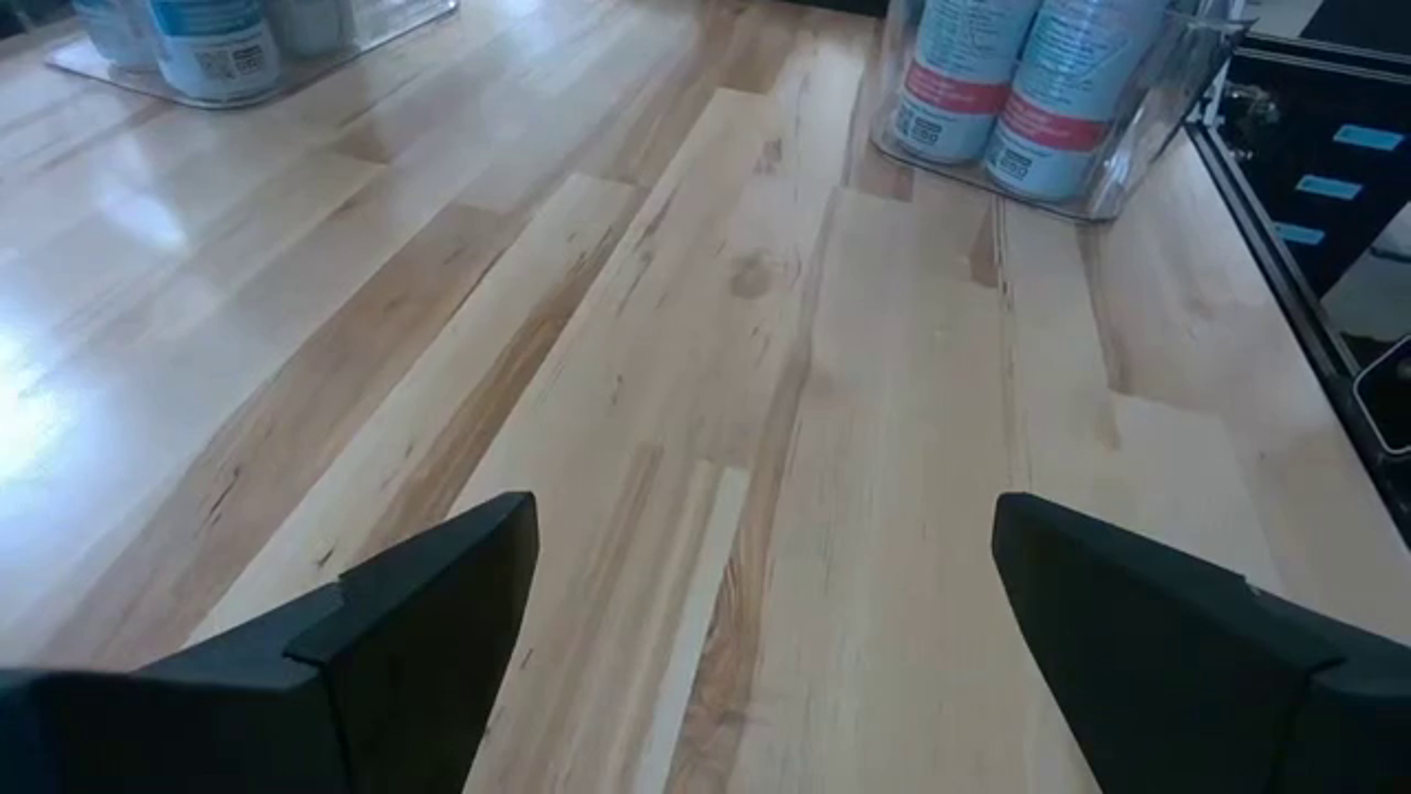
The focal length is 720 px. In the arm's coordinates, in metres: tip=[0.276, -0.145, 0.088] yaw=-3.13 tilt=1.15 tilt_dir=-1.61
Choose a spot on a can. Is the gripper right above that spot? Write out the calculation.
Can: at (953, 43)
Spot straight below the gripper: (708, 761)
Gap right in the picture ≈ 0.118 m
Gap up in the picture ≈ 0.332 m
Picture right, in the arm's axes = (cos(yaw), sin(yaw)) = (cos(-3.13), sin(-3.13)) = (-1.000, -0.012)
Picture up, in the arm's axes = (-sin(yaw), cos(yaw)) = (0.012, -1.000)
Move = gap right × picture right + gap up × picture up = 0.118 × (-1.000, -0.012) + 0.332 × (0.012, -1.000) = (-0.114, -0.333) m
Goal = tip + move = (0.276, -0.145) + (-0.114, -0.333) = (0.162, -0.478) m
Distance to move = √((-0.114)² + (-0.333)²) = 0.352 m
Lined up (within 0.02 m)? 0.352 ≥ 0.02, so no
